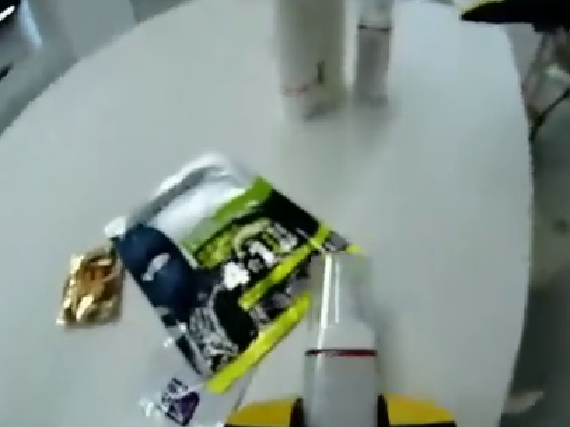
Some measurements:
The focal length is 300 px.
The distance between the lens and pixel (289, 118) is 27 centimetres.
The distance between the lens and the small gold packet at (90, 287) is 18 centimetres.
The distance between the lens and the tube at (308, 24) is 20 centimetres.
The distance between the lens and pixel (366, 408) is 8 centimetres.
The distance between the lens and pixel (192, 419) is 13 centimetres.
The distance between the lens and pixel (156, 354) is 15 centimetres.
